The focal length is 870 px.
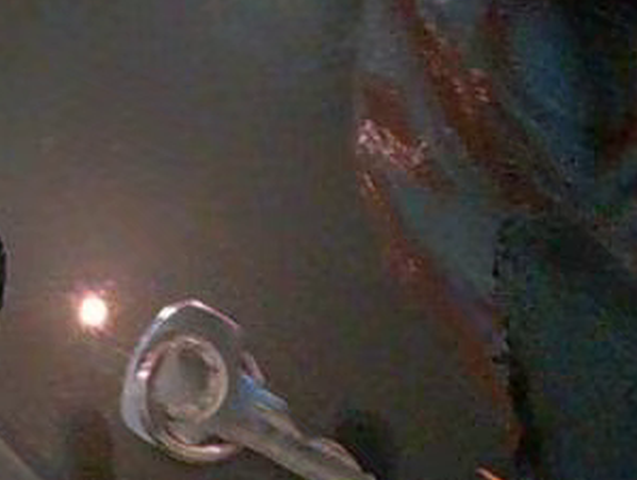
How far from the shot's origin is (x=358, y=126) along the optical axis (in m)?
0.20

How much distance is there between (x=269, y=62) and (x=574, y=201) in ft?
0.24

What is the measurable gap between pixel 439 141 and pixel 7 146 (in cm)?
9.8

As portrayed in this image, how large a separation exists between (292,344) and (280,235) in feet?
0.08

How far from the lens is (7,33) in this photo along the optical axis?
200 mm

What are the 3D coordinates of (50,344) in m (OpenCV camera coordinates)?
(-0.055, 0.022, 0.173)

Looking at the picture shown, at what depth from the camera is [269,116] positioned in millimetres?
195

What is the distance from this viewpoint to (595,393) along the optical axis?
0.282ft

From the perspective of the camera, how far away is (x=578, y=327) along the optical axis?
0.286 ft

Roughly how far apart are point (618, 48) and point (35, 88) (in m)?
0.14

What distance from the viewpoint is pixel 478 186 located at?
0.19m

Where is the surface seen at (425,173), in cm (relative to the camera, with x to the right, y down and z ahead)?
(2.2, -1.5, 19.2)

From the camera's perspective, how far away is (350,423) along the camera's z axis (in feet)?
0.56

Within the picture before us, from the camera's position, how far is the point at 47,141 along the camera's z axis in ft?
0.62

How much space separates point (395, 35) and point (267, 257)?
0.210 feet

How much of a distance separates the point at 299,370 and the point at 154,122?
0.07 m

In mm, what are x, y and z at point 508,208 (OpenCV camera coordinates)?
(39, -7, 191)

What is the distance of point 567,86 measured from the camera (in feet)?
0.67
